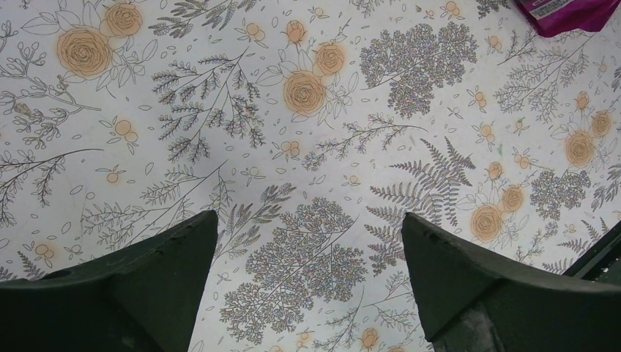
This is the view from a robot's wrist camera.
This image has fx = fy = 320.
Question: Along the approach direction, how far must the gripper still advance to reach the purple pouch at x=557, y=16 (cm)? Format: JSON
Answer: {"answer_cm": 24.5}

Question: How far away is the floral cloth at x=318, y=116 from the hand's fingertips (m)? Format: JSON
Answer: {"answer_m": 0.164}

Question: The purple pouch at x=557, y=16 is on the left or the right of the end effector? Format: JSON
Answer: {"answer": "right"}

